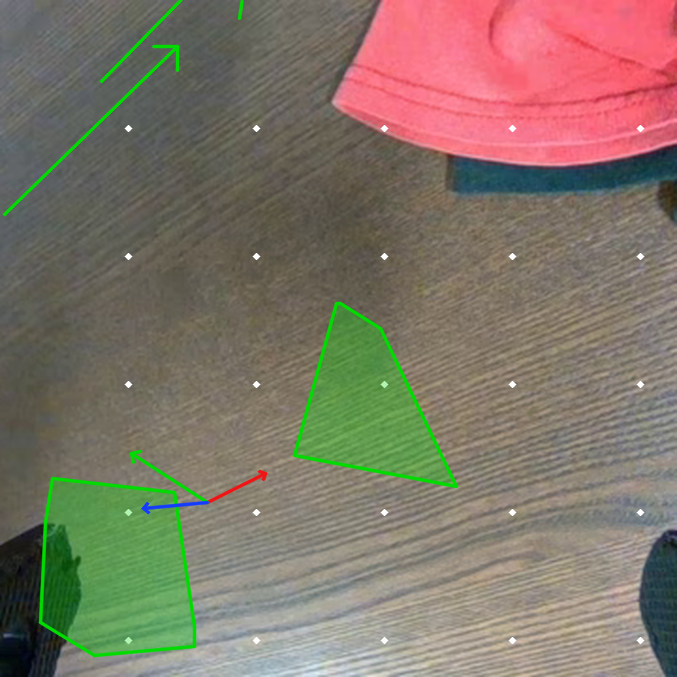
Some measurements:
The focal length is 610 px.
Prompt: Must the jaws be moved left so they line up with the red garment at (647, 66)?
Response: Nope

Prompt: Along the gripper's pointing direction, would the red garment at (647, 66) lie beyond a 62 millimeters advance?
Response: Yep

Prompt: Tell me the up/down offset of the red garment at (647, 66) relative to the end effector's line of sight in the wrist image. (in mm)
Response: Up by 69 millimeters

